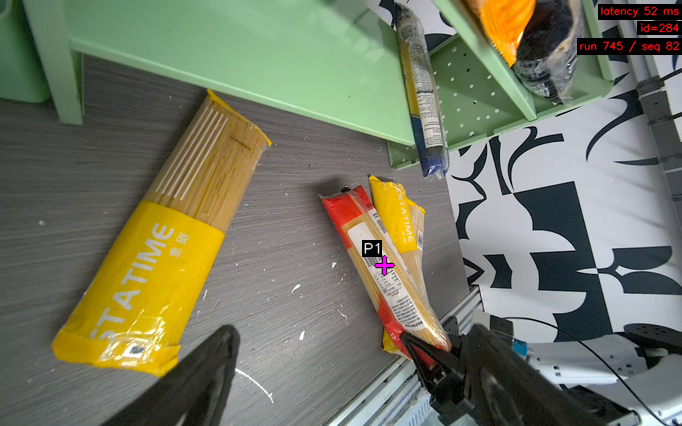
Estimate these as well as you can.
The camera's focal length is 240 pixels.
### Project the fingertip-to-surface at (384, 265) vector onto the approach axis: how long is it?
8.1 in.

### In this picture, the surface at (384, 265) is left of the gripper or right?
Right.

